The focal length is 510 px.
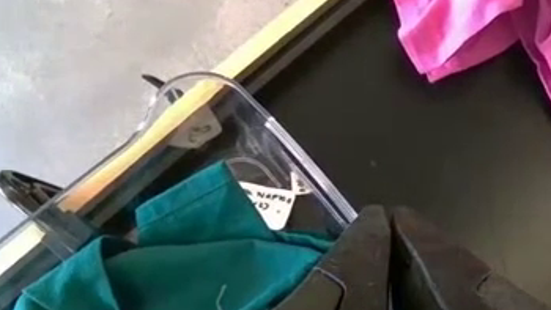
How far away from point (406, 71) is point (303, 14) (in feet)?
0.292

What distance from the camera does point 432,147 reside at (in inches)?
13.73

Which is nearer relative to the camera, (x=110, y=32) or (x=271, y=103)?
(x=271, y=103)

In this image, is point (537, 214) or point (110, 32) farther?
point (110, 32)

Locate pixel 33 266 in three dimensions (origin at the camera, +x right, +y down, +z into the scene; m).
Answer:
(-0.155, 0.072, 0.356)

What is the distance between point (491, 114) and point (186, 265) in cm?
23.1

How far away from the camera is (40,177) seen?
138.2cm

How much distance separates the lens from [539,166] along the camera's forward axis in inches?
13.02

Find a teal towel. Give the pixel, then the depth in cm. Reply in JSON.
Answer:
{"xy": [153, 288], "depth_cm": 32.5}

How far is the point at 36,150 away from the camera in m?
1.407

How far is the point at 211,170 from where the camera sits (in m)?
0.323

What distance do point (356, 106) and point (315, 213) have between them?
0.084 metres

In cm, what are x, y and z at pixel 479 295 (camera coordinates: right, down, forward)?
(2.7, 1.8, 6.4)

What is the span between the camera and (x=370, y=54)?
0.377m

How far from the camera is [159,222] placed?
335 millimetres

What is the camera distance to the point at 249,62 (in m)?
0.377

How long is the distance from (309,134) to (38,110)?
4.113 ft
